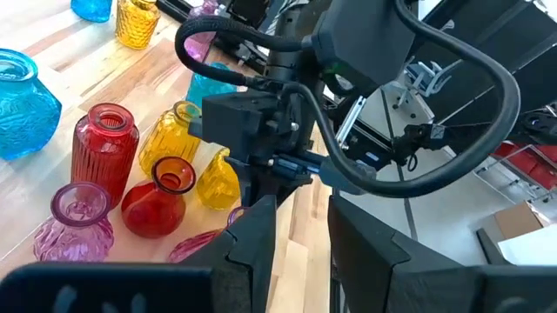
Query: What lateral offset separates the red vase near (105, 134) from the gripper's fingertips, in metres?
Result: Left: 0.163 metres
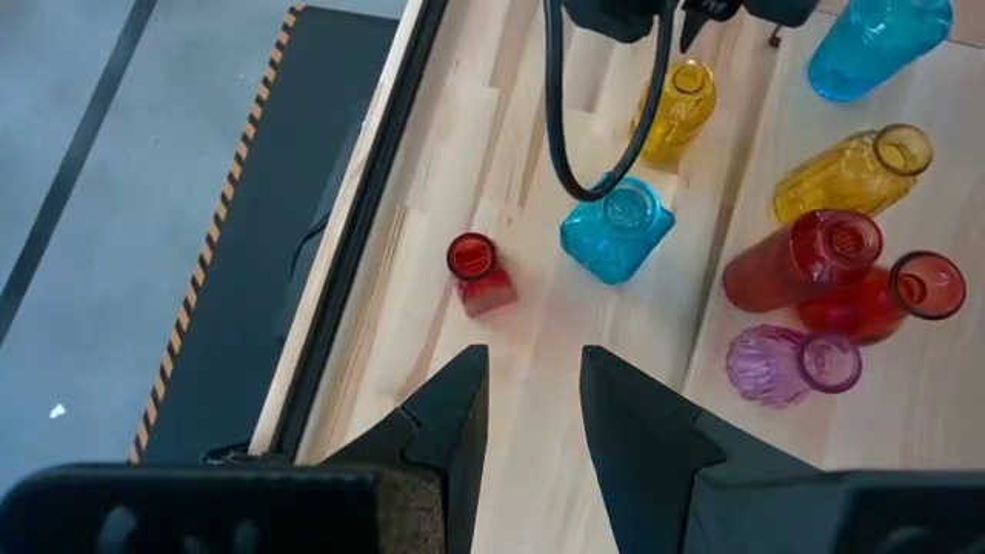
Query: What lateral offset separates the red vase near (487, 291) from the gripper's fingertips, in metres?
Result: Left: 0.018 metres
